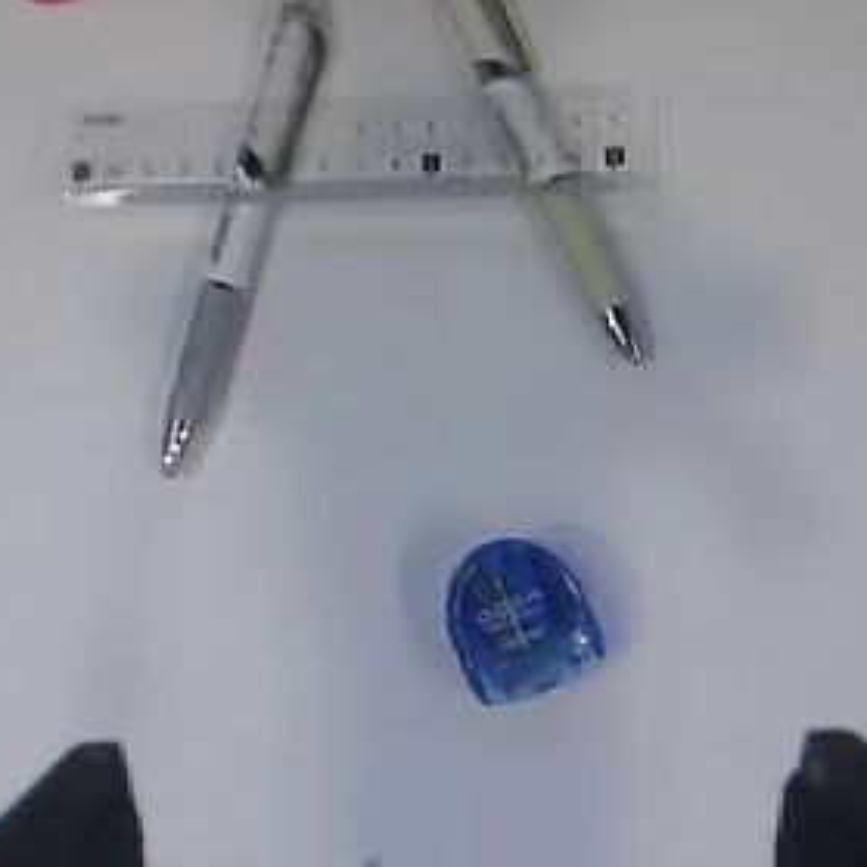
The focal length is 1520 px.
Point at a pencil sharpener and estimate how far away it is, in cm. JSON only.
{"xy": [523, 619], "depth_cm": 38.5}
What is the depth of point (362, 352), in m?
0.42
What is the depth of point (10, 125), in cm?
44.5
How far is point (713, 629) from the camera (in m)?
0.39
